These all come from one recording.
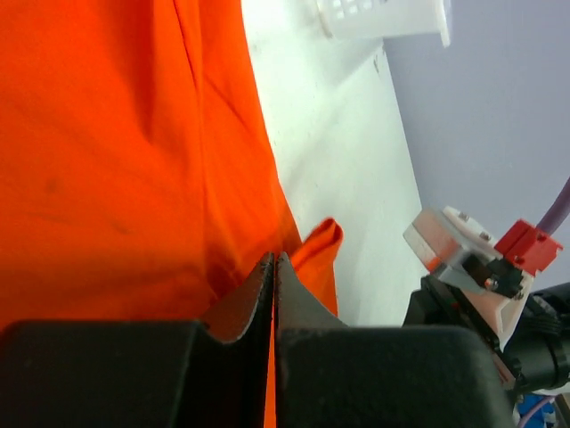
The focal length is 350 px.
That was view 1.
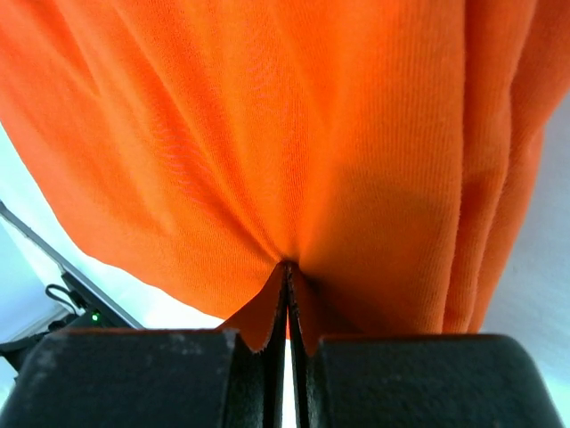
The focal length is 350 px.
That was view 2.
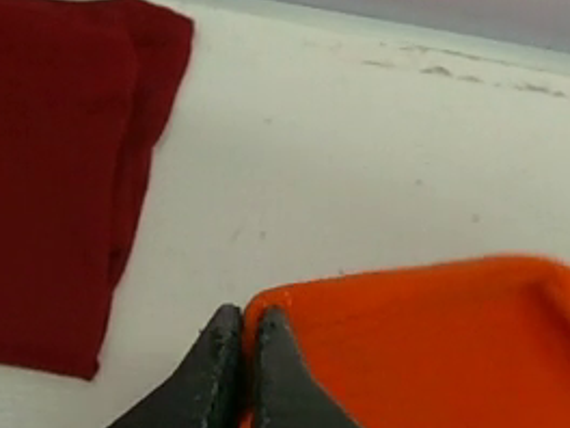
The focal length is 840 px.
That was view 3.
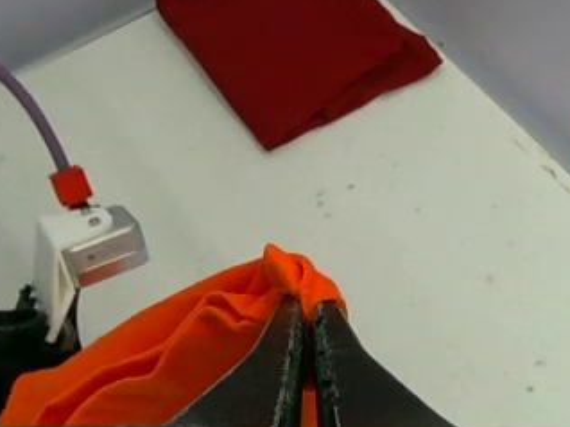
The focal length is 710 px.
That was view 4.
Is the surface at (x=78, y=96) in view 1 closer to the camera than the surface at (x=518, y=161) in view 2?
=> nope
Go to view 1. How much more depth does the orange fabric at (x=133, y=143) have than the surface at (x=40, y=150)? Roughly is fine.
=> about 28 mm
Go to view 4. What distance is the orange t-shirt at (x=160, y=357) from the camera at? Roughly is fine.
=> about 162 mm
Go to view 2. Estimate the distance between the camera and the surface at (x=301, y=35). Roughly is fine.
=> about 91 mm
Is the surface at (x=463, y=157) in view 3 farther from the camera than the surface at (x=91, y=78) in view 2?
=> yep
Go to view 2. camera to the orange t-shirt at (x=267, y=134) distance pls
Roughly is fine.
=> about 117 mm
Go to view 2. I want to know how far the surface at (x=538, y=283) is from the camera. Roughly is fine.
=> about 96 mm
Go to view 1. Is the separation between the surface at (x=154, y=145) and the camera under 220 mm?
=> yep
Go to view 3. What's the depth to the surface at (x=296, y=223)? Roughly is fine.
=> about 535 mm
